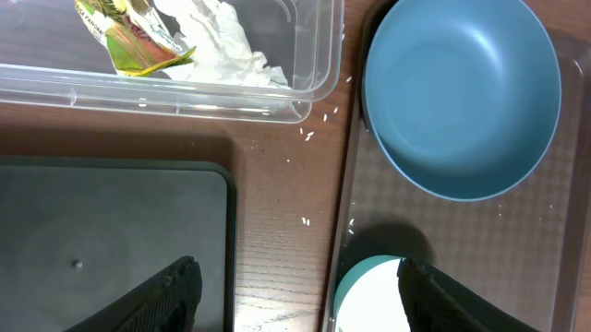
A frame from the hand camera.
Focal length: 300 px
tool-frame planar gripper move to the white tissue	left 2.1 inches and up 1.6 inches
end effector to the white tissue axial	6.4 inches
